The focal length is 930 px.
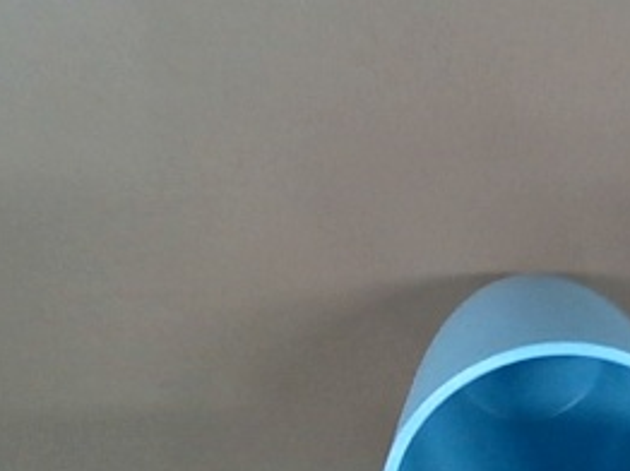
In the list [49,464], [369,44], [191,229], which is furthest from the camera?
[49,464]

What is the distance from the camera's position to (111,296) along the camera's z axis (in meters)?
0.311

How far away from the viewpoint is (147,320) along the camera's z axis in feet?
1.020

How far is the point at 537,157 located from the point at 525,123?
0.011m

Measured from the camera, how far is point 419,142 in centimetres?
28.5

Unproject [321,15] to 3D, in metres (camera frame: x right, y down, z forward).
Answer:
(0.003, -0.065, 0.281)

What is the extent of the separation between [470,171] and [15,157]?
13.9 cm

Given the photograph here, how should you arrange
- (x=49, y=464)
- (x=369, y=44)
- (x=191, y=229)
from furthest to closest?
(x=49, y=464) → (x=191, y=229) → (x=369, y=44)

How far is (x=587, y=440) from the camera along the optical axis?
0.901 feet

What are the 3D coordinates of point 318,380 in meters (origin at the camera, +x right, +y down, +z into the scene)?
(0.002, 0.047, 0.307)

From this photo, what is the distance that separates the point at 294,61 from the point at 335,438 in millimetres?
122

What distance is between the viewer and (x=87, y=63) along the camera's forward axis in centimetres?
29.5

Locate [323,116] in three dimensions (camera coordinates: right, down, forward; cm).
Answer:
(0.3, -3.6, 28.8)

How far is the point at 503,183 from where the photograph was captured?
0.931ft

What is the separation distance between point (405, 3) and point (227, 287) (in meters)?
0.104

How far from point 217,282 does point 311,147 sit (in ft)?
0.173

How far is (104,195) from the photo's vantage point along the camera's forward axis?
304 millimetres

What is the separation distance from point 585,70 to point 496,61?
1.07 inches

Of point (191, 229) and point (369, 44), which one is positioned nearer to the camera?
point (369, 44)

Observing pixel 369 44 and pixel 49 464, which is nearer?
pixel 369 44

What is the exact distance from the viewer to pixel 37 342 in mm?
318

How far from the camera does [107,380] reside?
1.042 ft

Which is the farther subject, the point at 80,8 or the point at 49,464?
the point at 49,464
